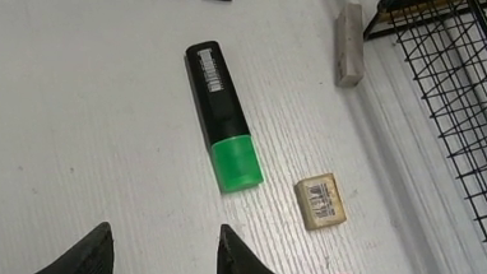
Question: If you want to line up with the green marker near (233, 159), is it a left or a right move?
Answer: right

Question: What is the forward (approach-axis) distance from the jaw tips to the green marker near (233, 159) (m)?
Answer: approx. 0.131m

